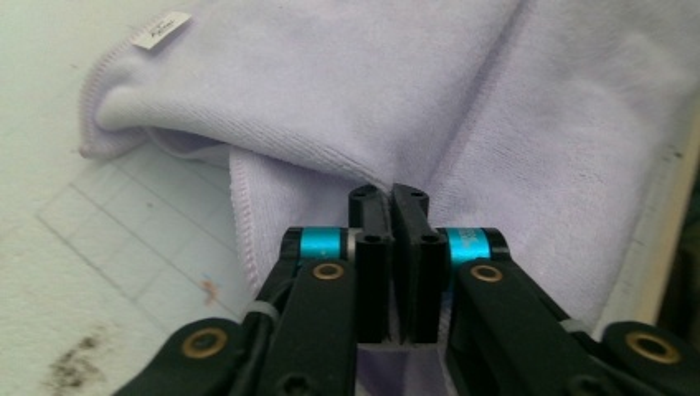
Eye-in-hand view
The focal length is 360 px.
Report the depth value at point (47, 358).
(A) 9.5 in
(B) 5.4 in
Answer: B
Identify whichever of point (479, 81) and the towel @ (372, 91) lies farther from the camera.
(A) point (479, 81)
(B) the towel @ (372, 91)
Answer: A
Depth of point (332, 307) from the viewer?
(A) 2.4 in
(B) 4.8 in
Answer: A
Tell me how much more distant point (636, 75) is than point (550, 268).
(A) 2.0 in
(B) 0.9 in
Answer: A
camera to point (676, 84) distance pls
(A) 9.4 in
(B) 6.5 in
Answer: B
